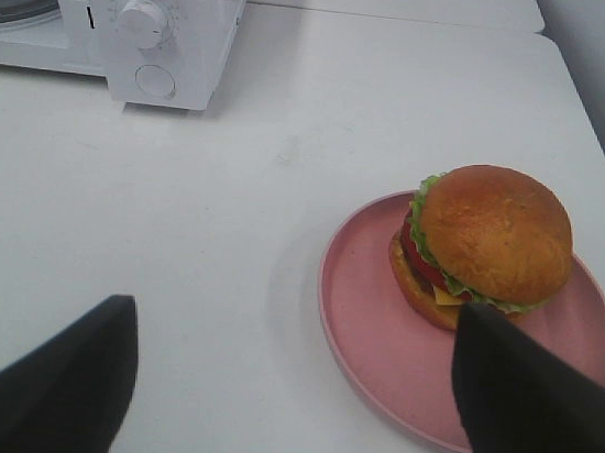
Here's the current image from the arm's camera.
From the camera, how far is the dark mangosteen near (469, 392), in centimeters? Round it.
Not in this picture

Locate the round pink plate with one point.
(380, 326)

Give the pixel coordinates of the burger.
(484, 245)

